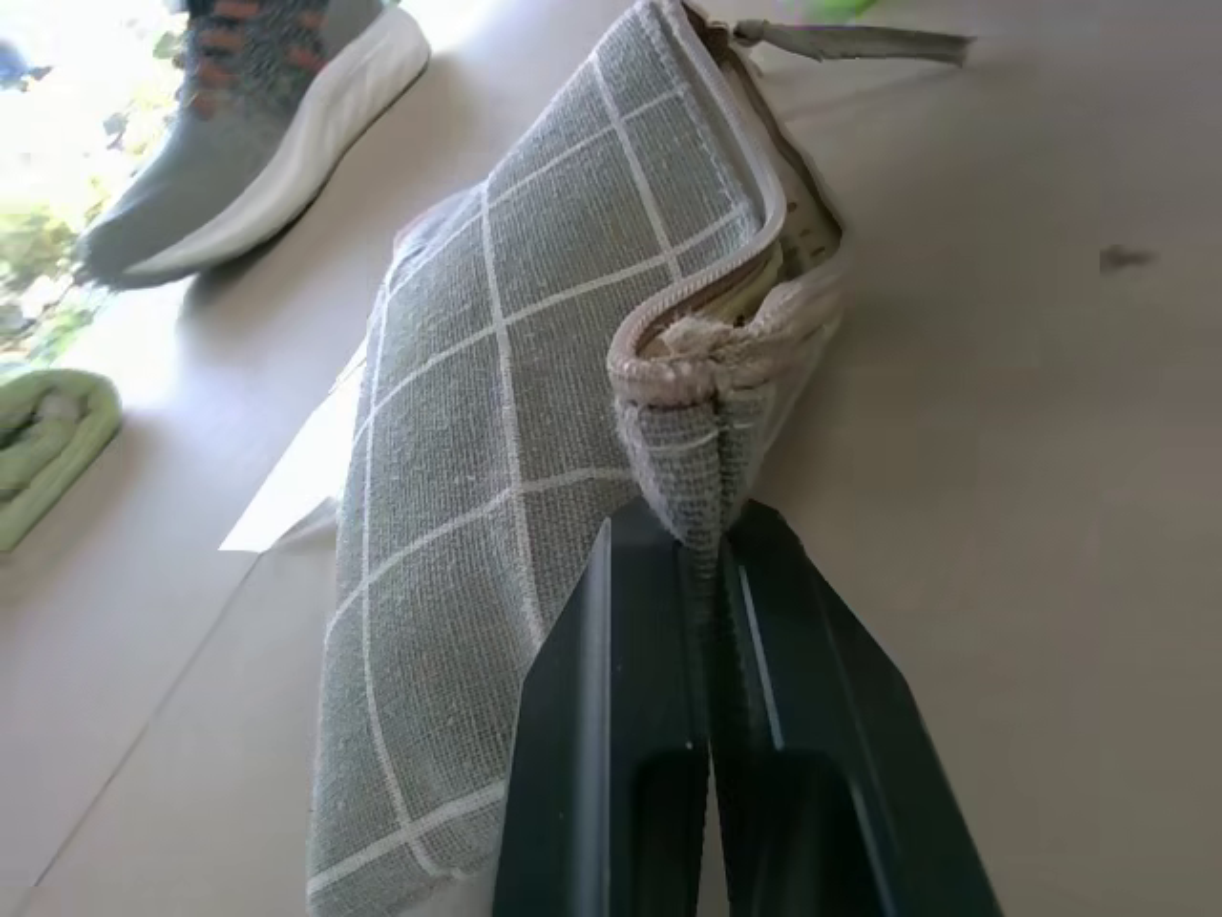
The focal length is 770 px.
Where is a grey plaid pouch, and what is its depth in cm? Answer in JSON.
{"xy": [690, 243], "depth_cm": 12.6}
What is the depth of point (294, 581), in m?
0.210
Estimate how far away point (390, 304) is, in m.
0.182
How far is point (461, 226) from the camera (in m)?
0.164
